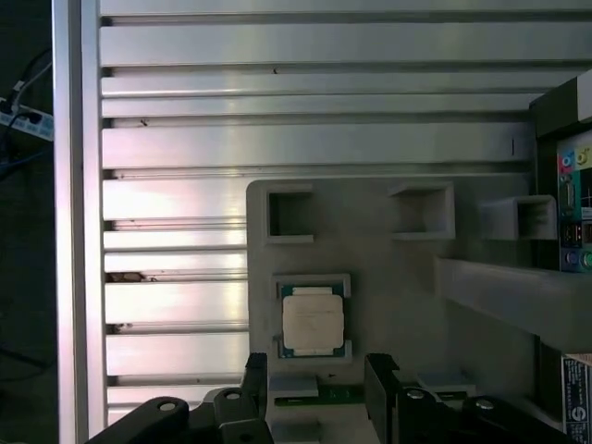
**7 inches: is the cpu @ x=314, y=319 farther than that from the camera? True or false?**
True.

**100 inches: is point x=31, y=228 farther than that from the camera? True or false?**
False.

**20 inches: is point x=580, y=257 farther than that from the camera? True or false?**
False.

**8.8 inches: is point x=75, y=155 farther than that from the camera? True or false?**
True.

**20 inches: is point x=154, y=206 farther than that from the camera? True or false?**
False.

